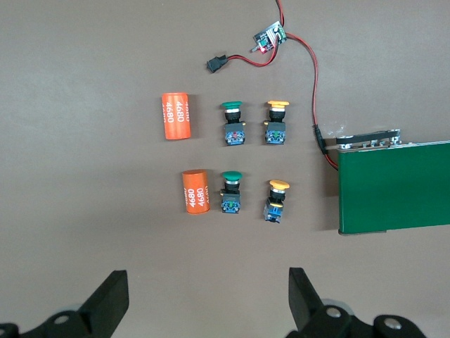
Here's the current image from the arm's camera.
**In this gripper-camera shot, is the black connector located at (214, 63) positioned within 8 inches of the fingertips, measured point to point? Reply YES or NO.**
NO

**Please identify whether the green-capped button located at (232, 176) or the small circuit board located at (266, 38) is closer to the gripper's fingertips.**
green-capped button

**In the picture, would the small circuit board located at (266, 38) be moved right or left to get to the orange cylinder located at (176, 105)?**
left

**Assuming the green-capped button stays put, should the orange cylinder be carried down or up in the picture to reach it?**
down

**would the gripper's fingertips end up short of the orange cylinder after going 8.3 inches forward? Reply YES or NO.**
YES

